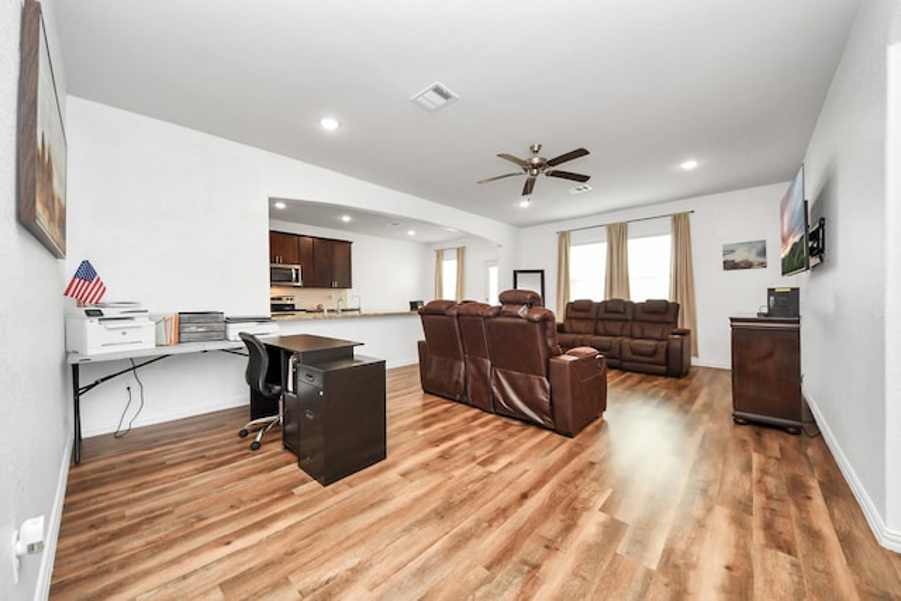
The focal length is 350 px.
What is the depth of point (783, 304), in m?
3.113
